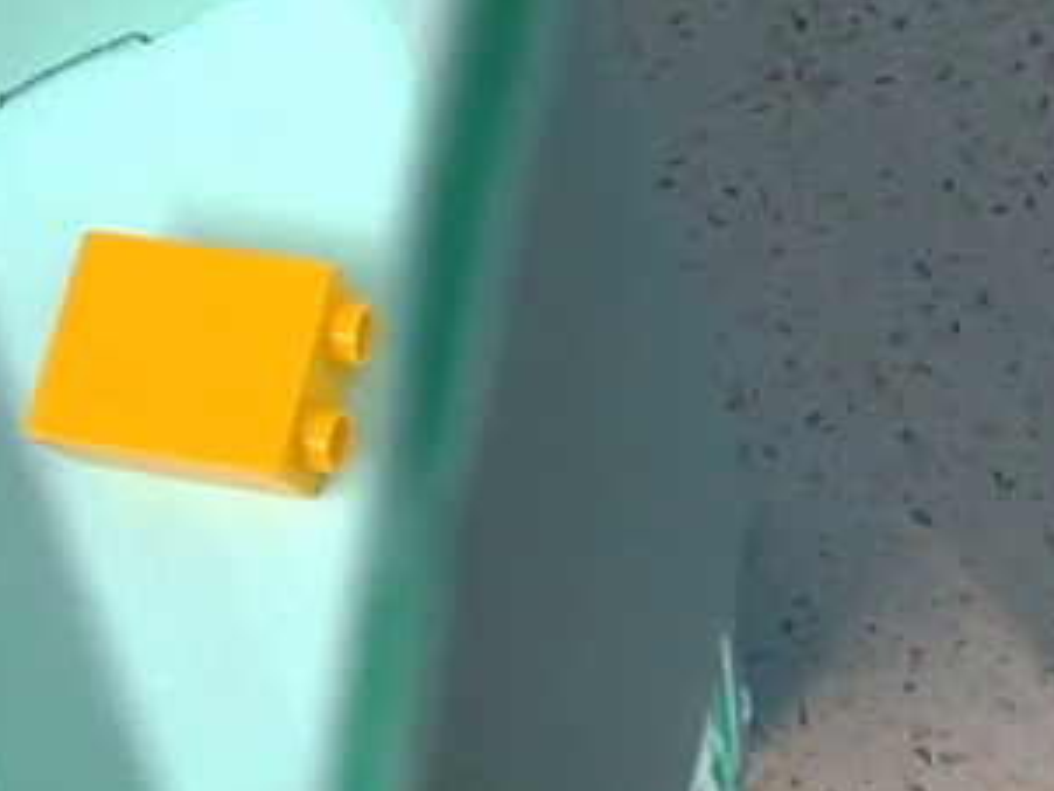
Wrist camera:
**is the small orange block @ (197, 362) down or up from the box @ (134, 757) in the photo? one word answer**
up

**In terms of width, is the small orange block @ (197, 362) smaller than 0.022 metres?**
no

